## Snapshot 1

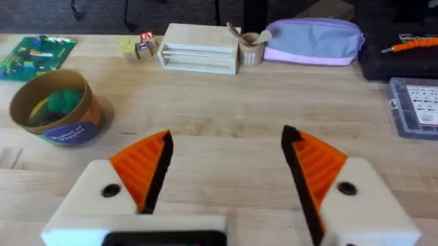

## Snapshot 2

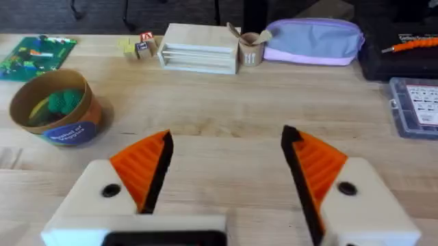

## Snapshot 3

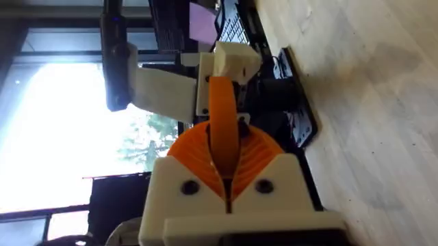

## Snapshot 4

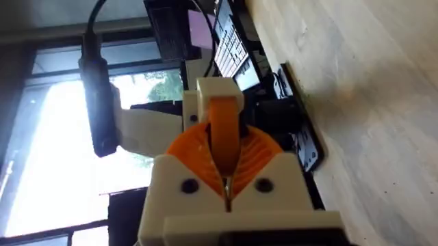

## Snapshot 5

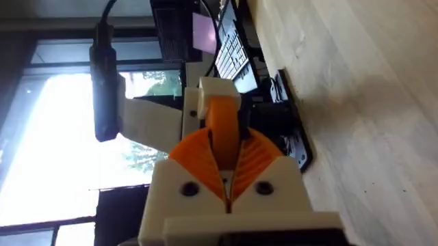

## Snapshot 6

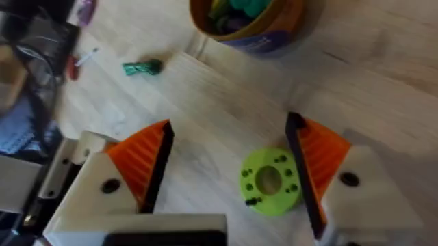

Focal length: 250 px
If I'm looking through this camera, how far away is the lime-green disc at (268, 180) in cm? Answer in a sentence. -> The distance from the camera to the lime-green disc at (268, 180) is 35.0 cm.
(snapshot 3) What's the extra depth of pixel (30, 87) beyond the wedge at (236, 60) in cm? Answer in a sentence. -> With the wedge at (236, 60) set to zero depth, pixel (30, 87) sits at 272.2 cm.
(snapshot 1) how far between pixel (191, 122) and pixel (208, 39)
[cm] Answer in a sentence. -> The distance of pixel (191, 122) from pixel (208, 39) is about 22.1 cm.
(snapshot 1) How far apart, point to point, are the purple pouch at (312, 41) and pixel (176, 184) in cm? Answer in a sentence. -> Taking depth into account, the purple pouch at (312, 41) and pixel (176, 184) are 44.9 cm apart.
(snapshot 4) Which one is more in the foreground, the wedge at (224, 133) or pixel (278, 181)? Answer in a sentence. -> In the comparison between the wedge at (224, 133) and pixel (278, 181), the closer to the camera is pixel (278, 181).
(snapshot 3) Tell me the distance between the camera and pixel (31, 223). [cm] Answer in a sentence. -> The estimated depth of pixel (31, 223) from the camera is 219.2 cm.
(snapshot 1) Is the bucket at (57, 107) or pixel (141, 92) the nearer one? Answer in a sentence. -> Of the two, the bucket at (57, 107) and pixel (141, 92), the one nearest the camera is the bucket at (57, 107).
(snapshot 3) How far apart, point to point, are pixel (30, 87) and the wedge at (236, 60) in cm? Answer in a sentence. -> The wedge at (236, 60) lies at a distance from pixel (30, 87) of about 357.1 cm.
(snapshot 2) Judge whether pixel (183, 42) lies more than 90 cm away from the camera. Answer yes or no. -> no
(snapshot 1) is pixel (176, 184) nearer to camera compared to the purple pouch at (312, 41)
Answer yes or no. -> yes
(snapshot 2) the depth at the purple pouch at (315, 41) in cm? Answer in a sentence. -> The camera depth at the purple pouch at (315, 41) is 59.2 cm.
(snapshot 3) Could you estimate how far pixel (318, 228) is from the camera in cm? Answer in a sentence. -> The estimated depth of pixel (318, 228) from the camera is 9.9 cm.
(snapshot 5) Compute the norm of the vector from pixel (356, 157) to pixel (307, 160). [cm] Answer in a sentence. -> Pixel (356, 157) and pixel (307, 160) sit about 11.1 cm from each other.
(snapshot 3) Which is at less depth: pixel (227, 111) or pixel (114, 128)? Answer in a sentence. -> Out of pixel (227, 111) and pixel (114, 128), closest to the camera is pixel (227, 111).
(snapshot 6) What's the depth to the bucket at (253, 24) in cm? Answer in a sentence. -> Relative to the camera, the bucket at (253, 24) sits at a depth of 29.0 cm.
